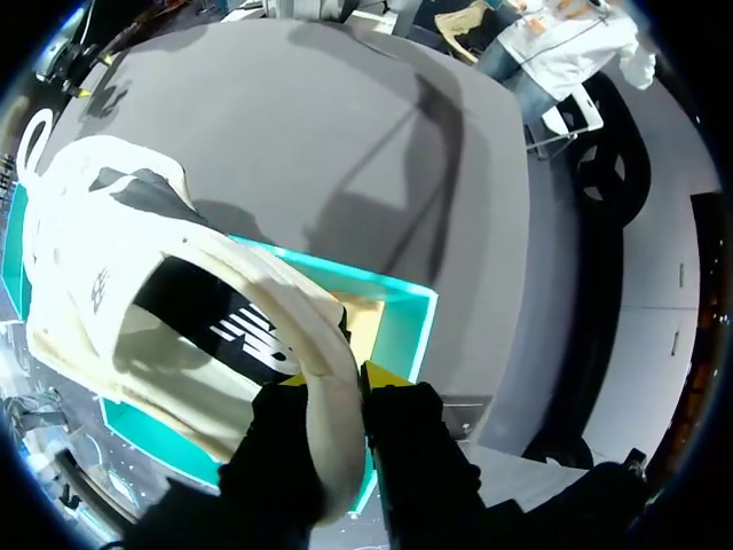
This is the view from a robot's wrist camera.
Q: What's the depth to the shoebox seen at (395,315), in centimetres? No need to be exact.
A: 29
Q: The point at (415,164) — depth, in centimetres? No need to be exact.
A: 37
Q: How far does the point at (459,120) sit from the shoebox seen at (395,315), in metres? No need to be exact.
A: 0.41
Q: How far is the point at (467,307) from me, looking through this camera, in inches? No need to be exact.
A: 15
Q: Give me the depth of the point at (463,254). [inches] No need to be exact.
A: 15
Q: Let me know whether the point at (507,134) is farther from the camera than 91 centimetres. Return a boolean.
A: False
